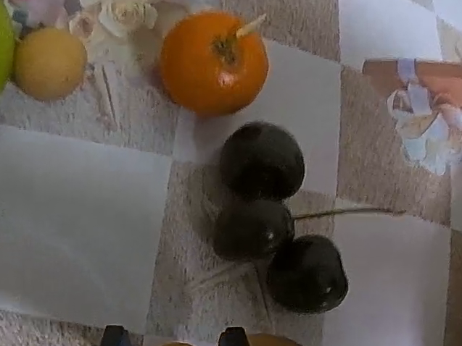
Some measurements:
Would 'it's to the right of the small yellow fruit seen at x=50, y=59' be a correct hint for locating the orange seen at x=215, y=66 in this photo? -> yes
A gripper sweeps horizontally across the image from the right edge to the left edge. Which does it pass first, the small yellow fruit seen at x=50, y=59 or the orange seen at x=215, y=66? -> the orange
